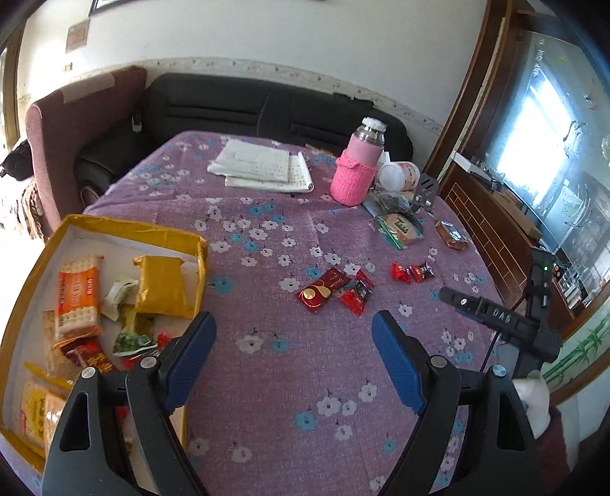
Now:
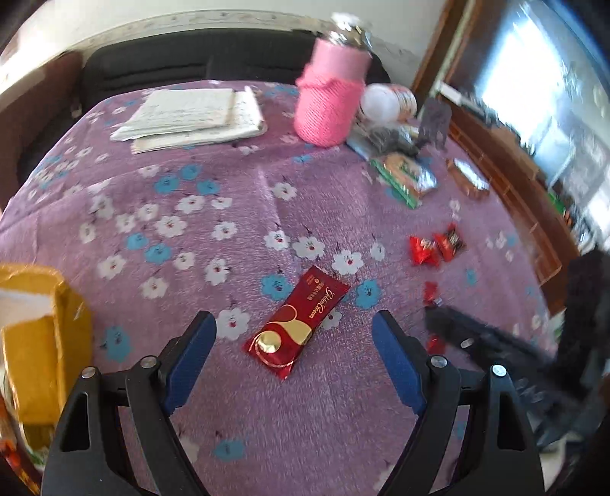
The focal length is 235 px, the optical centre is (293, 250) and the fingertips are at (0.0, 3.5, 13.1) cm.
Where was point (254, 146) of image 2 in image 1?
[305, 199]
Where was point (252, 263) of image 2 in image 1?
[302, 260]
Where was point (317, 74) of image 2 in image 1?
[348, 158]
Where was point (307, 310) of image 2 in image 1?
[328, 284]
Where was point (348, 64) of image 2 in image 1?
[368, 154]
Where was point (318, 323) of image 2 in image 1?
[334, 291]
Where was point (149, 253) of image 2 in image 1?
[245, 245]
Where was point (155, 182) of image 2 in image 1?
[249, 208]
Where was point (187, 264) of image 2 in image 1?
[268, 254]
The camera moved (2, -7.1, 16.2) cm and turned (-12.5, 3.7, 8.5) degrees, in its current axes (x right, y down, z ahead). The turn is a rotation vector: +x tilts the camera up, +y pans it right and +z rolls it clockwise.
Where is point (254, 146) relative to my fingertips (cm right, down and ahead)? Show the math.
In image 1: (305, 199)
Lens distortion: too large to triangulate
Estimated depth ~ 24.2 cm
Right of the camera ~ -4.4 cm
Down from the camera ~ -11.6 cm
Offset = (right, down, depth) - fingertips = (-4.4, -11.6, 24.2) - (0.0, 3.5, 13.1) = (-4.4, -15.1, 11.1) cm
Would the fingertips close on that exact spot? no
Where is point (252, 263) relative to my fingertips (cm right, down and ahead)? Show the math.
In image 1: (302, 260)
Lens distortion: small
Corrected for the turn = (302, 260) rotated by (12.5, -3.7, -8.5) degrees = (284, 208)
Parallax in y = 208 - 263 = -55 px
Pixels from centre = 208 - 250 = -42 px
Depth = (focal length * move down - pixels from centre * move ahead) / parallax = (235 * (-7.1) - (-42) * 16.2) / (-55) = (-1668.5 - (-680.4)) / (-55) = -988.1 / (-55) = 18.0 cm
Right of the camera = (x - centre x) * depth / focal length = (252 - 293) * 18.0 / 235 = -3.1 cm
Down from the camera = (y - centre y) * depth / focal length = (263 - 250) * 18.0 / 235 = 1.0 cm
Offset = (right, down, depth) - fingertips = (-3.1, 1.0, 18.0) - (0.0, 3.5, 13.1) = (-3.1, -2.5, 4.9) cm
Would the fingertips close on that exact spot? no
